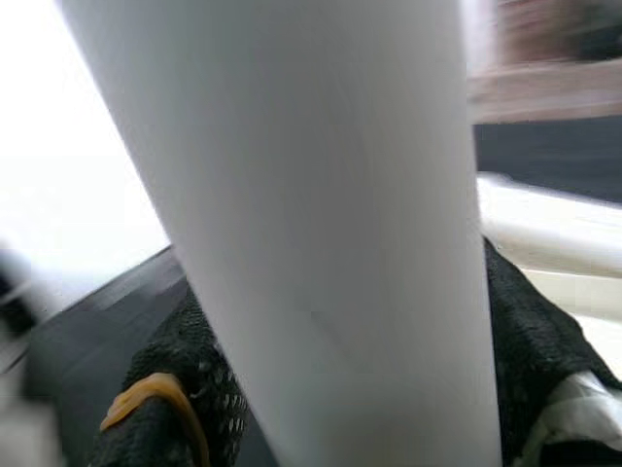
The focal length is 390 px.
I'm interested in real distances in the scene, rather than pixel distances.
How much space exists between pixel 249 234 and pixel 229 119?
15 millimetres

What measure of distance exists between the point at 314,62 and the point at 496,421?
60 millimetres

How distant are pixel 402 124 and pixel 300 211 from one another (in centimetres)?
1.7

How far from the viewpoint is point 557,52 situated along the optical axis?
912 mm

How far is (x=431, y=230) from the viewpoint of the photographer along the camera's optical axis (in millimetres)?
54

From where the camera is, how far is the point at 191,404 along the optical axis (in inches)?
2.40

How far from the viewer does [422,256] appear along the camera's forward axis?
55mm

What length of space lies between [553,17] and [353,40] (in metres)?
1.104

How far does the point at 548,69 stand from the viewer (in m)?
0.938

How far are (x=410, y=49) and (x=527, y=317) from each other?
46mm

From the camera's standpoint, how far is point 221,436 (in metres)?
0.066

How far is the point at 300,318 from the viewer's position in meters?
0.056

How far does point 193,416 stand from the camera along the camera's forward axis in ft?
0.199

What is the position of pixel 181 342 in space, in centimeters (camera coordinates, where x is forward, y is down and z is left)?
(6.4, 2.0, 2.2)

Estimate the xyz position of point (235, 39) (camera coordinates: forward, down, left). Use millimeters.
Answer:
(43, -20, 9)

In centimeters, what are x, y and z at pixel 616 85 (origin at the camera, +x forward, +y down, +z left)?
(85.8, -31.0, -67.5)

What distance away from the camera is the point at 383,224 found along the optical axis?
52 millimetres
